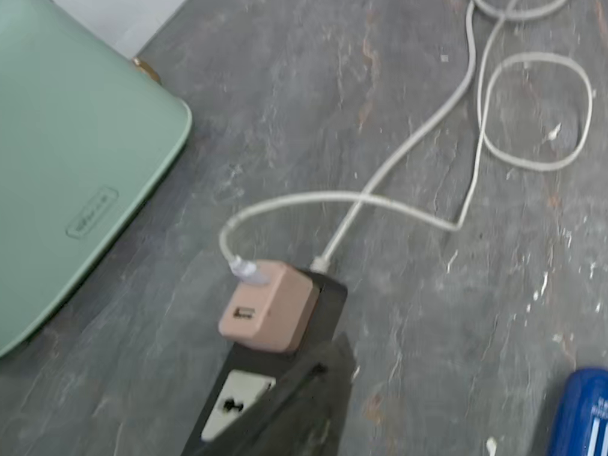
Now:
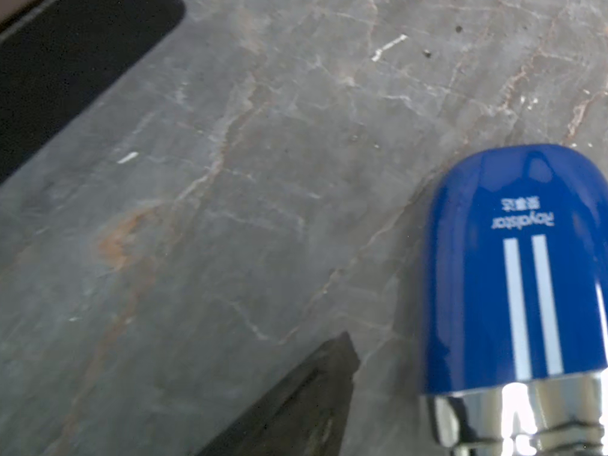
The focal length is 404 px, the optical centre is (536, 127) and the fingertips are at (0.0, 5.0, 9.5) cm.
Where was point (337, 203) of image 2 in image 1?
[461, 347]
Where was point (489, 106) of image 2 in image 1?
[509, 269]
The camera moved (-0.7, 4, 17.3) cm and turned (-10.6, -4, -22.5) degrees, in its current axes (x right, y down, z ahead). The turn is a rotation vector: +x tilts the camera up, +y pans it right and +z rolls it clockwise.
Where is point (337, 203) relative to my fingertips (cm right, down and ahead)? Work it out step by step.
Same point in image 1: (461, 347)
Lens distortion: small, but non-square pixels can throw off triangulation
Depth ≈ 13.2 cm
Right of the camera ≈ -6.5 cm
Down from the camera ≈ 2.3 cm
From the fingertips = (right, down, depth) − fingertips = (-6.5, 2.3, 13.2) − (0.0, 5.0, 9.5) = (-6.5, -2.7, 3.7) cm
Between the fingers? no
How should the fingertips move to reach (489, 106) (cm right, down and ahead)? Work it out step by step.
Same point in image 1: (509, 269)
Lens distortion: small, but non-square pixels can throw off triangulation
Depth ≈ 14.7 cm
Right of the camera = (x − centre x) × depth / focal length = (489 − 536) × 14.7 / 404 = -1.7 cm
Down from the camera = (y − centre y) × depth / focal length = (106 − 127) × 14.7 / 404 = -0.8 cm
From the fingertips = (right, down, depth) − fingertips = (-1.7, -0.8, 14.7) − (0.0, 5.0, 9.5) = (-1.7, -5.8, 5.2) cm
Between the fingers? no
